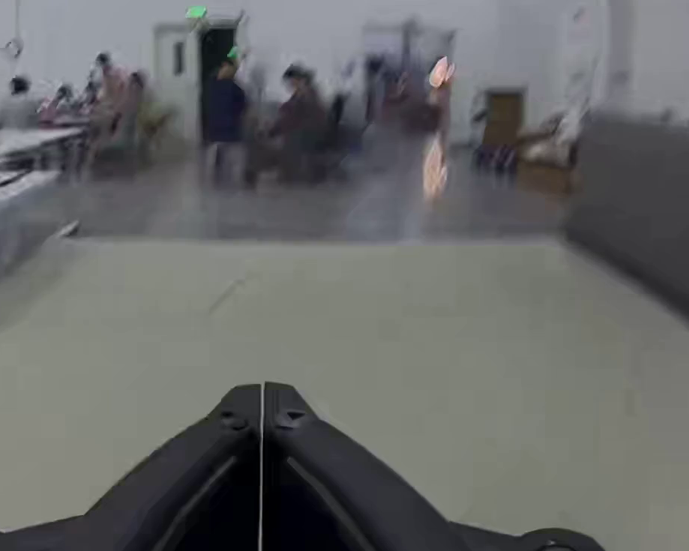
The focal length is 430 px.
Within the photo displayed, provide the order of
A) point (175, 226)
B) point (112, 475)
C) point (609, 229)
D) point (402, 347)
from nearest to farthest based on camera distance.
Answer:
point (112, 475) → point (402, 347) → point (609, 229) → point (175, 226)

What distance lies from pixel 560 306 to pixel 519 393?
0.506m

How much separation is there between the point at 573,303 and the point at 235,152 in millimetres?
3484

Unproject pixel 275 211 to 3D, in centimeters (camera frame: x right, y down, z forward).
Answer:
(-63.6, -59.6, 389.5)

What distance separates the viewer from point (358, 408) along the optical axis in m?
0.784

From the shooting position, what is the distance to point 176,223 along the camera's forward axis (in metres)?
3.293

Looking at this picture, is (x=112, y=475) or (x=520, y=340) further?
(x=520, y=340)

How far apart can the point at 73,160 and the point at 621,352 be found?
5.469 m

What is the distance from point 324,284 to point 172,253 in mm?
538

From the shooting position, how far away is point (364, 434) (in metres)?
0.720

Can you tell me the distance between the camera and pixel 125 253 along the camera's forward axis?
1321 millimetres

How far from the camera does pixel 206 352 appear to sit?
88.2cm

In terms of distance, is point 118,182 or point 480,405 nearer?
point 480,405

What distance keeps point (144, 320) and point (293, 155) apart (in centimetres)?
366.9

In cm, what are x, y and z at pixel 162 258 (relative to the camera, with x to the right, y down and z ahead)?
(-59.4, -4.6, 131.5)

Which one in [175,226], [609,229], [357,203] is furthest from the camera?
[357,203]

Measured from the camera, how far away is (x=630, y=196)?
1252mm

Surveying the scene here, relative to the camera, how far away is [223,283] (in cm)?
119.9

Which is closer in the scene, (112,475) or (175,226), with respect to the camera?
(112,475)

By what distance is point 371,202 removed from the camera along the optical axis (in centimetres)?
451.4

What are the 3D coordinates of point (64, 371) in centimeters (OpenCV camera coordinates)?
(-54.4, 21.7, 72.4)

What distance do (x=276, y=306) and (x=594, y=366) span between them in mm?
820

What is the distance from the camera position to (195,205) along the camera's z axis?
12.558ft
